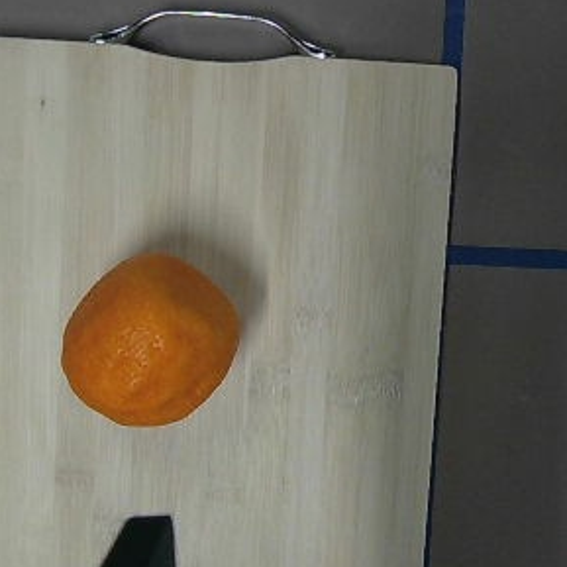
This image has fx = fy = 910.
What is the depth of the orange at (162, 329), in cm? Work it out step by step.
Real size ≈ 7.6 cm
Edge pixels: (87, 405), (211, 282)
Size in pixels = √((211 − 87)² + (405 − 282)²) = 175 px
Distance from the camera = focal length × real size ÷ size in pixels = 910 × 7.6 ÷ 175 = 39.5 cm
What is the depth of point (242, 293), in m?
0.459
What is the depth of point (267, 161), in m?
0.452
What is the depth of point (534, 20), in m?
0.452
